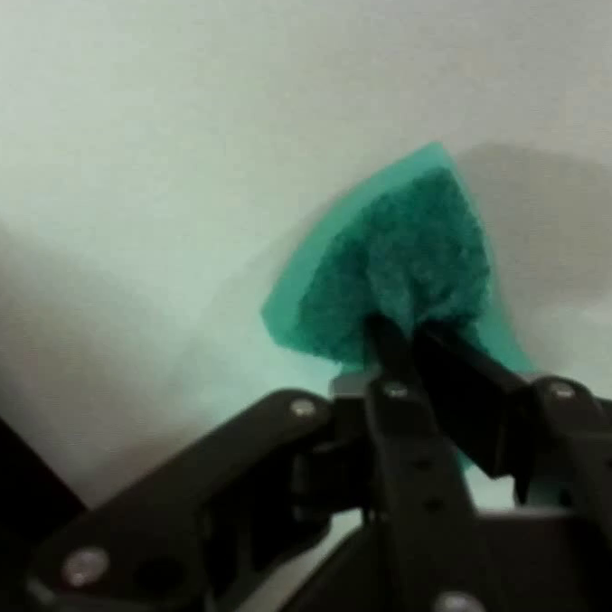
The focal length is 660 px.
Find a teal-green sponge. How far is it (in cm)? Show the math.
Position in the image: (428, 241)
Edge pixels: (268, 333), (491, 253)
Span in pixels = √((491 - 268)² + (333 - 253)²) = 237 px
Physical span ≈ 6.1 cm
Depth = focal length × physical span / span in pixels = 660 × 6.1 / 237 = 17.0 cm
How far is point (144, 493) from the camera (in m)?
0.10
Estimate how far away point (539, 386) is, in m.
0.13
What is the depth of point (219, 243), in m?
0.18
